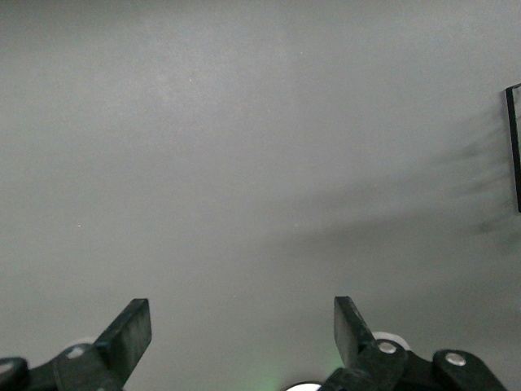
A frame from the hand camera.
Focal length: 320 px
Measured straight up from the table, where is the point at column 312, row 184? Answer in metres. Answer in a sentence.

It's 0.000 m up.

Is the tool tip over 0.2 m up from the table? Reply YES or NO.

YES.

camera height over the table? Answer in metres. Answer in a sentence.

The camera is at 0.555 m.

